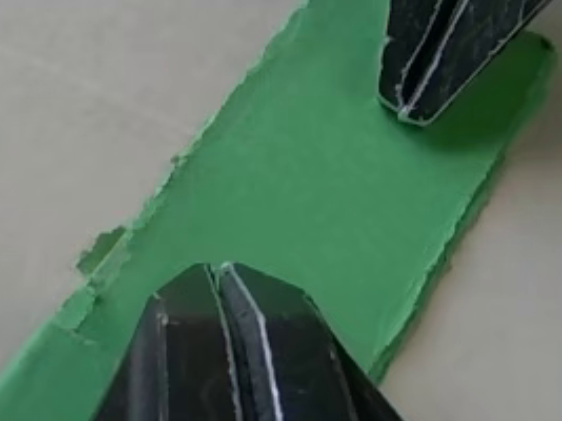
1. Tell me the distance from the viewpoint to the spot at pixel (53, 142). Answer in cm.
Estimated at 11.5 cm.
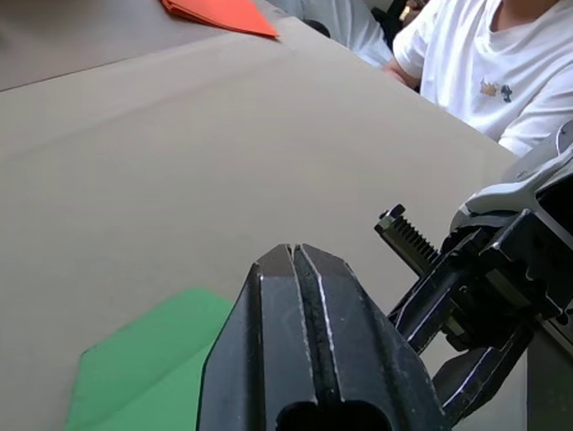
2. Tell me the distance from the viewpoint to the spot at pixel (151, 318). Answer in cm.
Estimated at 23.2 cm.
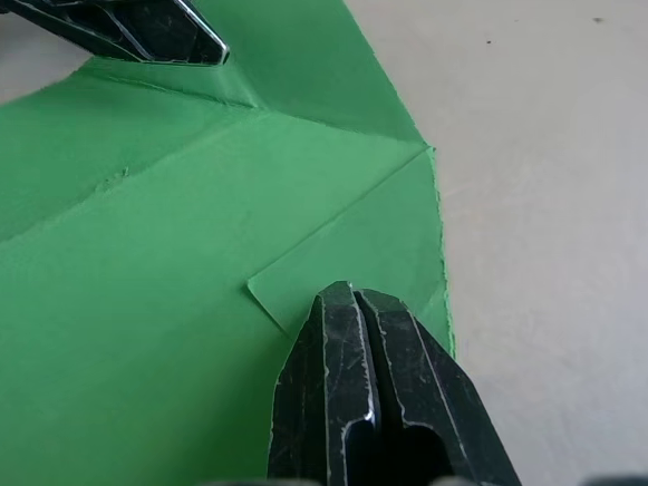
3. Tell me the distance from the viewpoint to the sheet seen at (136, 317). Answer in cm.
Estimated at 10.2 cm.
